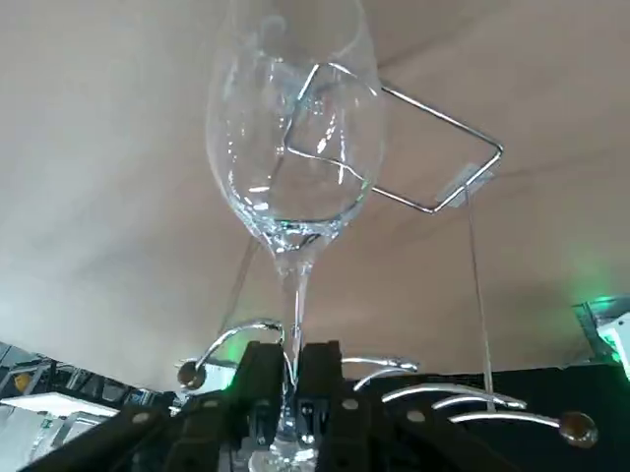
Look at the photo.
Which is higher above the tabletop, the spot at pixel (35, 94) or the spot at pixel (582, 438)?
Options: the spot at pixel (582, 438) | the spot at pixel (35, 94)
the spot at pixel (582, 438)
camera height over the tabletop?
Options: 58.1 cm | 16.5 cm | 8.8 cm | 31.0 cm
31.0 cm
